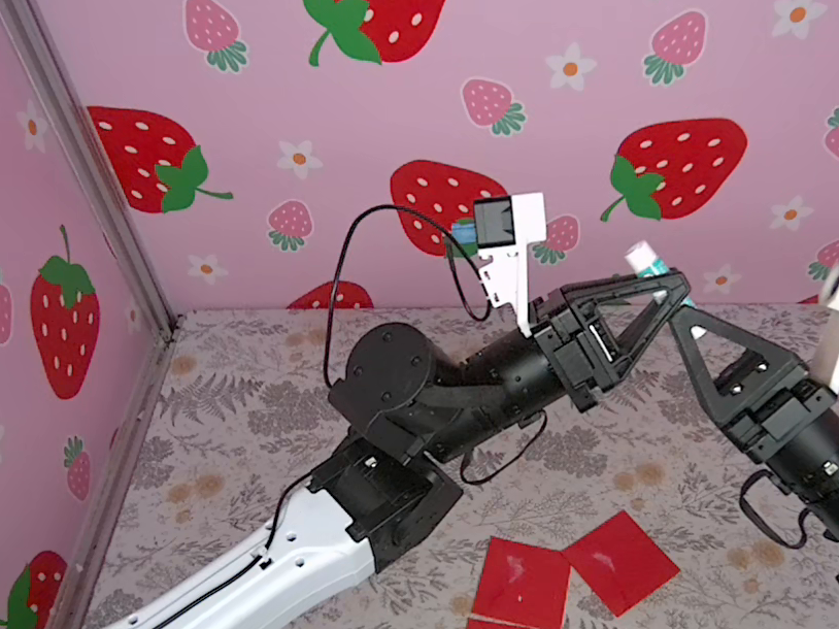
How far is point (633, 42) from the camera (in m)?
0.935
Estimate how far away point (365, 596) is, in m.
0.934
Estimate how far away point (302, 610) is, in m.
0.486
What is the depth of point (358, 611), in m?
0.924
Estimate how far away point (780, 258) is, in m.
1.182
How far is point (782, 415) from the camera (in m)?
0.464
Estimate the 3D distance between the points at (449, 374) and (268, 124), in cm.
70.6
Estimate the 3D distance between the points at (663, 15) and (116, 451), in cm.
96.6
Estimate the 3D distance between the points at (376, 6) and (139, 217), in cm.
48.0
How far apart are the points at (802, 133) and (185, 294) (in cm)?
97.0
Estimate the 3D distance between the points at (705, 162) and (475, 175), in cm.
32.6
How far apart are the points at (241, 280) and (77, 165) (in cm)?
29.0
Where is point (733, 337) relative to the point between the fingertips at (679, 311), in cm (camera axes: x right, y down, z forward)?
3.1, 1.9, -1.7
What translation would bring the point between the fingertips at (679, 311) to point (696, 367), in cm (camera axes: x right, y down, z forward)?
0.8, 3.8, -1.2
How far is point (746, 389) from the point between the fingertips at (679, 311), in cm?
6.8
